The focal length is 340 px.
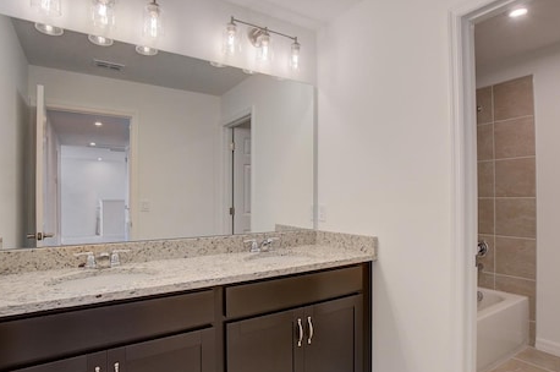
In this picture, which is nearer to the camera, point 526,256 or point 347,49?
point 347,49

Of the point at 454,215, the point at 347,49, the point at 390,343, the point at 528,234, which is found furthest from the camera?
the point at 528,234

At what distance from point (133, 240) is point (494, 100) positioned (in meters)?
2.99

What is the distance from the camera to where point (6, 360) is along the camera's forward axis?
1.15 meters

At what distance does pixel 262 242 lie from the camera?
2.19 metres

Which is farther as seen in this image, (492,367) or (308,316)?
(492,367)

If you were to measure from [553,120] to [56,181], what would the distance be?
329 centimetres

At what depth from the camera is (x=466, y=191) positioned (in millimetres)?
1424

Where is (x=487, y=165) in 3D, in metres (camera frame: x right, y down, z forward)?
(1.87, -0.18, 2.81)

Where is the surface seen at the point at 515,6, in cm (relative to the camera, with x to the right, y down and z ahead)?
(101, -76, 134)

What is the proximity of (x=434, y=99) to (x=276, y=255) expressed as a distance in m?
1.22

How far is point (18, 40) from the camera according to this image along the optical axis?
168 centimetres

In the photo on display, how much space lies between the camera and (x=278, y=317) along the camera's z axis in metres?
1.60

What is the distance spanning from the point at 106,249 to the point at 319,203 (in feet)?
4.19

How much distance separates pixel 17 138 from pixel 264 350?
58.5 inches

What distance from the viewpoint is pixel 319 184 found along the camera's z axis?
2.33 metres

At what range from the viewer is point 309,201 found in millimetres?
2344

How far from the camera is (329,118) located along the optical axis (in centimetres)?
226

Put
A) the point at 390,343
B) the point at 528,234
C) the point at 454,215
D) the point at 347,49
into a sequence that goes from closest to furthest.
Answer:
1. the point at 454,215
2. the point at 390,343
3. the point at 347,49
4. the point at 528,234

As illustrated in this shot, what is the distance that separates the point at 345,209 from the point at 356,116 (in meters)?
0.58

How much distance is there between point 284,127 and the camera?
2.37m

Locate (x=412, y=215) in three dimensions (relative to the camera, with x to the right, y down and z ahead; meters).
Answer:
(0.69, 0.16, 1.66)

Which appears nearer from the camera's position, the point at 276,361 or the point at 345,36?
the point at 276,361
